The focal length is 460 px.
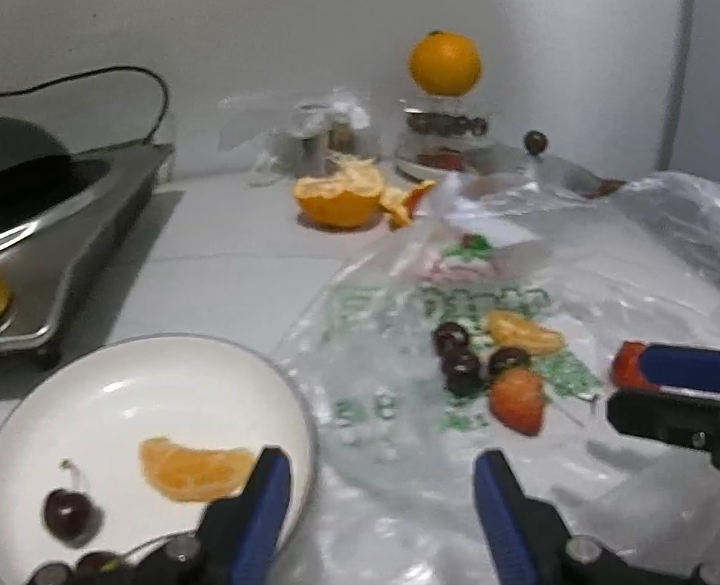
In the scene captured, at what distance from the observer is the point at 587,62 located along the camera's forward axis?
709mm

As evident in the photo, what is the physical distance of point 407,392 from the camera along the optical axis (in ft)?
0.891

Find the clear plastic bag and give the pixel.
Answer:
(668, 266)

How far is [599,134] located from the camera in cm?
79.3

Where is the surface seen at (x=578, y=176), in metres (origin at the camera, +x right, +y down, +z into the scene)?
(0.261, -0.146, 0.501)

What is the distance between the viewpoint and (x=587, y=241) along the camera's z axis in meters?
0.310

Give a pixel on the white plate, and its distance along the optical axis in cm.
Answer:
(27, 417), 21.0 cm

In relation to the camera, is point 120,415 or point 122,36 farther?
point 122,36

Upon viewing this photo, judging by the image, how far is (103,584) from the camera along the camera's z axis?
0.064 metres

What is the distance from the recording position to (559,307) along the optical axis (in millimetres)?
347

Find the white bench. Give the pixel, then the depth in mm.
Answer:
(230, 259), 434 mm

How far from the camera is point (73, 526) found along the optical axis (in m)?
0.161

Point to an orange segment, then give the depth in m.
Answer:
(193, 470), 0.188 m

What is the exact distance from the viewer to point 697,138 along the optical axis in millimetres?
537

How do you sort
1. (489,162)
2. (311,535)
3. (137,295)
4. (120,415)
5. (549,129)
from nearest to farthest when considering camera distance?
(311,535) → (120,415) → (137,295) → (489,162) → (549,129)

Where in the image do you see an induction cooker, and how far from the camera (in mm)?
[4,281], 243 mm

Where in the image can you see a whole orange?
(444, 63)

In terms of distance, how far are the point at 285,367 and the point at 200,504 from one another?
0.096 m

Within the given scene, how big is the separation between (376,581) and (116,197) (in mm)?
367

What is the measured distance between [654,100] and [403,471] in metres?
0.956

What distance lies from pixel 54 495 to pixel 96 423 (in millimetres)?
70

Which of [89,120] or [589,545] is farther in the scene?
[89,120]

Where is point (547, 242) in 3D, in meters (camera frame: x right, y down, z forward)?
(0.138, -0.040, 0.321)
